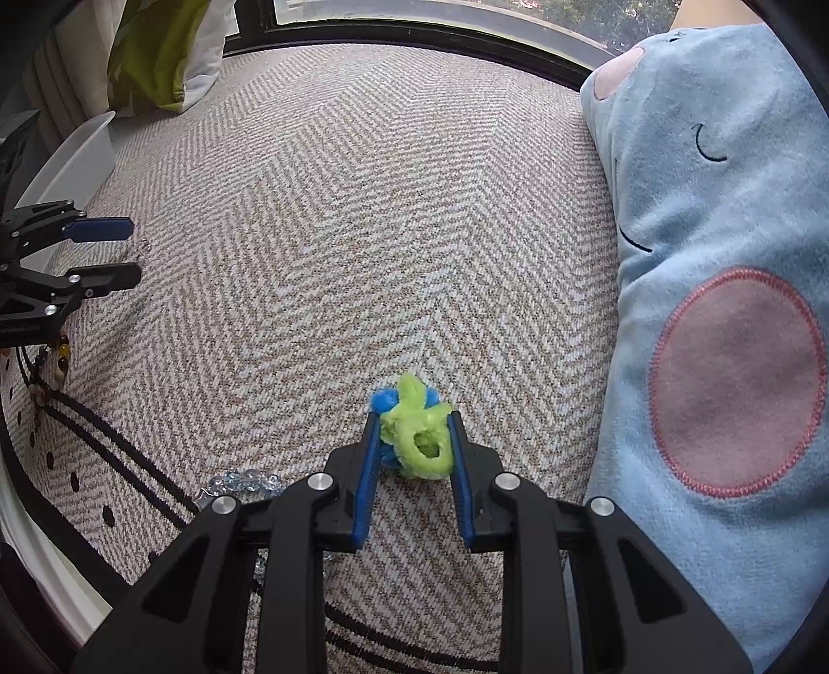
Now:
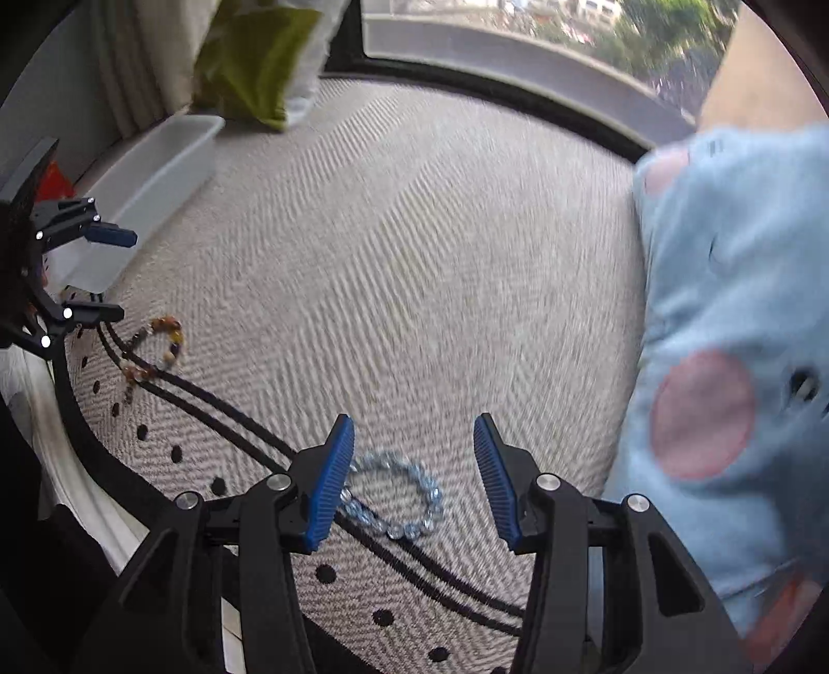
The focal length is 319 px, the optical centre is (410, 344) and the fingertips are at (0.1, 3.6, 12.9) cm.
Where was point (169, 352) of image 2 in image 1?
[58, 368]
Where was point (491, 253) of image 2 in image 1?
[392, 186]
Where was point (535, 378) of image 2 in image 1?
[460, 346]
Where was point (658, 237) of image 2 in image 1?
[619, 138]
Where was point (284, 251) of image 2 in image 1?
[156, 233]
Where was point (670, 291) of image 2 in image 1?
[649, 201]
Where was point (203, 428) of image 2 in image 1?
[88, 451]
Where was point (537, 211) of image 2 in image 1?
[457, 135]
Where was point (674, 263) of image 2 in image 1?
[648, 164]
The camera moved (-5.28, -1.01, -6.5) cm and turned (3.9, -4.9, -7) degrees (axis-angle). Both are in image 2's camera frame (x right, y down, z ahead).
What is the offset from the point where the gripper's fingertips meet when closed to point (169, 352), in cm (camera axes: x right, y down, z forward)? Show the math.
Same point in image 1: (58, 368)
Lens distortion: too large to triangulate
Depth by eye: about 21.1 cm
Right of the camera: about -20.3 cm
Down from the camera: about 0.7 cm
Offset = (right, down, depth) - fingertips = (-20.3, 0.7, 21.1) - (0.1, 3.6, 12.9) = (-20.4, -2.9, 8.2) cm
Would closing now pinch that exact spot? no
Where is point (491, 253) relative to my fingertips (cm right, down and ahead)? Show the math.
Same point in image 1: (392, 186)
Lens distortion: too large to triangulate
Depth by eye: about 25.5 cm
Right of the camera: about 6.9 cm
Down from the camera: about -7.7 cm
Offset = (right, down, depth) - fingertips = (6.9, -7.7, 25.5) - (0.1, 3.6, 12.9) = (6.8, -11.3, 12.6) cm
Would closing now pinch that exact spot? no
